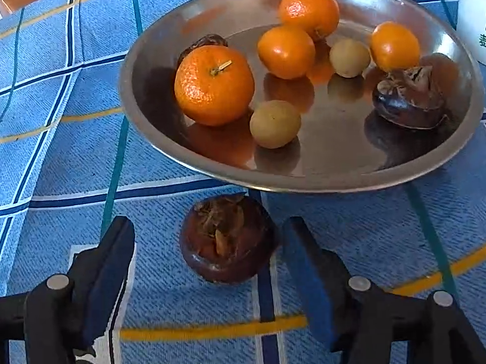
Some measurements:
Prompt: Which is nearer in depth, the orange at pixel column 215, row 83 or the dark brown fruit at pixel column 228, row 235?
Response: dark brown fruit

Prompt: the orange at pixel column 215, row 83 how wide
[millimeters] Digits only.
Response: 44

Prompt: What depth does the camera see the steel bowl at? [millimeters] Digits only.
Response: 154

